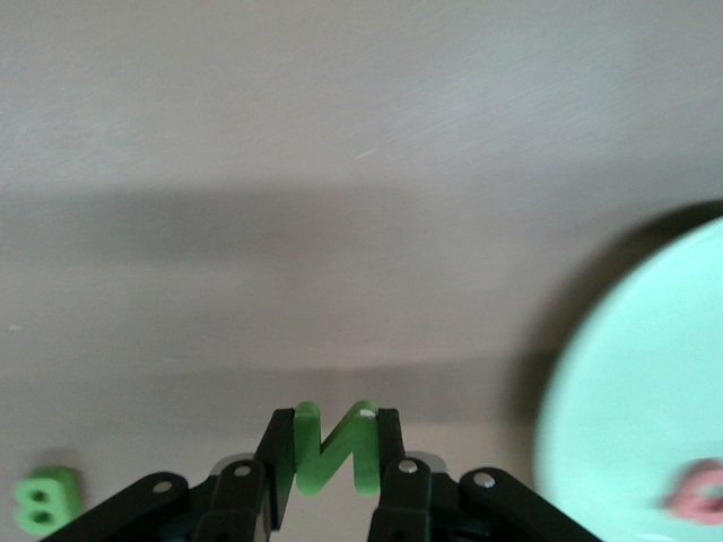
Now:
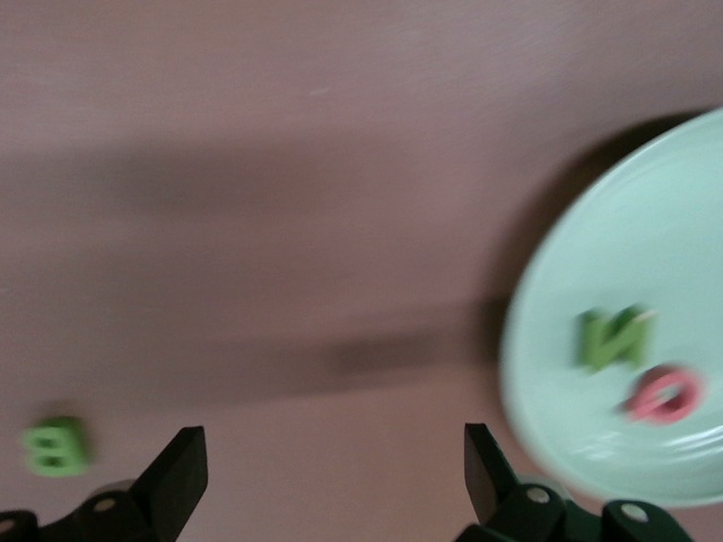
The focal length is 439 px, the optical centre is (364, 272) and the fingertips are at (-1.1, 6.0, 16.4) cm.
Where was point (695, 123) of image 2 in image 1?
out of view
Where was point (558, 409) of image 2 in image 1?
[595, 499]
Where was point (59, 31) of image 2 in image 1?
[118, 80]
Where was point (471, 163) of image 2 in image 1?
[513, 233]
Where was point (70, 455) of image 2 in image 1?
[60, 510]
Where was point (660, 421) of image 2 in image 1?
[701, 521]
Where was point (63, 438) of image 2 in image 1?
[56, 492]
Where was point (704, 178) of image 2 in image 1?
out of view
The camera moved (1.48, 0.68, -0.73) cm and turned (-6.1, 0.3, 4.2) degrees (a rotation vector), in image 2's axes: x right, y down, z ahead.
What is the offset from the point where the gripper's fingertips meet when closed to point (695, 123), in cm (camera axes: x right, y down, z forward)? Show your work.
Same point in image 1: out of view, so can't triangulate
Estimated depth ≈ 16.1 cm
Right of the camera ≈ 12.3 cm
Down from the camera ≈ -5.6 cm
Offset = (right, down, depth) - fingertips = (12.3, -5.6, 16.1) - (-1.1, 6.0, 16.4) = (13.4, -11.6, -0.3) cm
If I closed now, would that point be between the fingertips? no
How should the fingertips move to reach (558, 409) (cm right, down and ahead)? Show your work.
Same point in image 1: (595, 499)
Lens distortion: small
With the camera's turn undone = (595, 499) rotated by (6.1, -0.3, -4.2) degrees = (595, 426)
Parallax in x = 595 - 558 = 37 px
Pixels from centre = 595 - 364 = 231 px
Depth = (focal length × move right - pixels from centre × move ahead) / parallax = (439 × 1.48 - 231 × (-0.73)) / 37 = (649.72 - (-168.63)) / 37 = 818.35 / 37 = 22.1 cm
Right of the camera = (x - centre x) × depth / focal length = (558 - 364) × 22.1 / 439 = 9.8 cm
Down from the camera = (y - centre y) × depth / focal length = (409 - 272) × 22.1 / 439 = 6.9 cm
Offset = (right, down, depth) - fingertips = (9.8, 6.9, 22.1) - (-1.1, 6.0, 16.4) = (10.9, 0.9, 5.7) cm
If I closed now, would that point be between the fingertips? no
